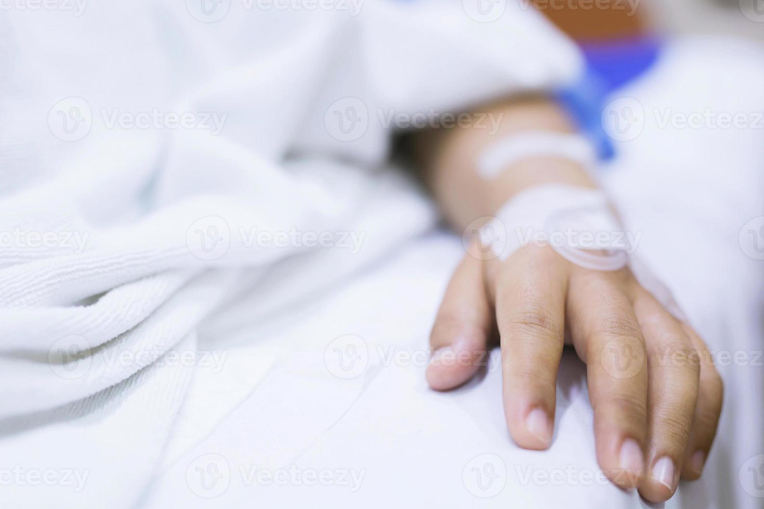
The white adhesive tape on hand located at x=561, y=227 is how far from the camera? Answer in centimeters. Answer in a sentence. The camera is 33.4 cm from the white adhesive tape on hand located at x=561, y=227.
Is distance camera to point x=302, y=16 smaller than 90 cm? yes
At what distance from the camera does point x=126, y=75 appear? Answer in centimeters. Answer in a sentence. It's 34.1 cm away.
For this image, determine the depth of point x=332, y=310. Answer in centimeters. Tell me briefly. Looks like 33.1 cm.
